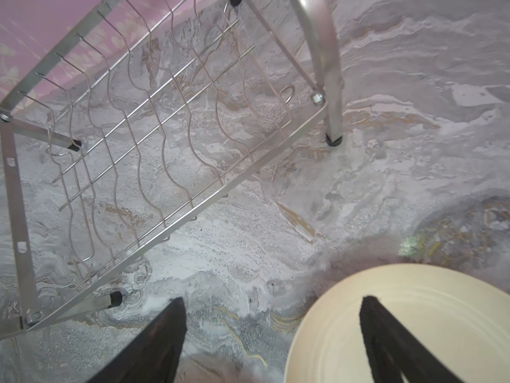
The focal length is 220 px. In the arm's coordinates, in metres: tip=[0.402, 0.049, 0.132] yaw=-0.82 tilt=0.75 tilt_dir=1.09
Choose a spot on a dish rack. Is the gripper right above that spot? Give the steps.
Dish rack: at (105, 164)
Going straight down, the gripper lands at: (306, 272)
Gap right in the image ≈ -0.281 m
Gap up in the image ≈ 0.128 m
Image right, in the arm's axes = (cos(yaw), sin(yaw)) = (cos(-0.82), sin(-0.82)) = (0.682, -0.731)
Image up, in the arm's axes = (-sin(yaw), cos(yaw)) = (0.731, 0.682)
Move = gap right × image right + gap up × image up = -0.281 × (0.682, -0.731) + 0.128 × (0.731, 0.682) = (-0.098, 0.293) m
Target = tip + move = (0.402, 0.049) + (-0.098, 0.293) = (0.304, 0.342) m
Length of the move = √((-0.098)² + 0.293²) = 0.309 m
Lined up (within 0.02 m)? 0.309 ≥ 0.02, so no
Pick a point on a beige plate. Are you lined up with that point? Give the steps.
Beige plate: at (485, 335)
Going straight down, the gripper lands at: (306, 272)
Gap right in the image ≈ 0.133 m
Gap up in the image ≈ -0.038 m
Image right, in the arm's axes = (cos(yaw), sin(yaw)) = (cos(-0.82), sin(-0.82)) = (0.682, -0.731)
Image up, in the arm's axes = (-sin(yaw), cos(yaw)) = (0.731, 0.682)
Move = gap right × image right + gap up × image up = 0.133 × (0.682, -0.731) + (-0.038) × (0.731, 0.682) = (0.063, -0.123) m
Target = tip + move = (0.402, 0.049) + (0.063, -0.123) = (0.465, -0.074) m
Length of the move = √(0.063² + (-0.123)²) = 0.138 m
Lined up (within 0.02 m)? 0.138 ≥ 0.02, so no
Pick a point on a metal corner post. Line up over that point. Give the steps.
Metal corner post: at (313, 13)
Going straight down, the gripper lands at: (306, 272)
Gap right in the image ≈ 0.027 m
Gap up in the image ≈ 0.124 m
Image right, in the arm's axes = (cos(yaw), sin(yaw)) = (cos(-0.82), sin(-0.82)) = (0.682, -0.731)
Image up, in the arm's axes = (-sin(yaw), cos(yaw)) = (0.731, 0.682)
Move = gap right × image right + gap up × image up = 0.027 × (0.682, -0.731) + 0.124 × (0.731, 0.682) = (0.109, 0.065) m
Target = tip + move = (0.402, 0.049) + (0.109, 0.065) = (0.511, 0.114) m
Length of the move = √(0.109² + 0.065²) = 0.127 m
Lined up to begin with (within 0.02 m)? 0.127 ≥ 0.02, so no
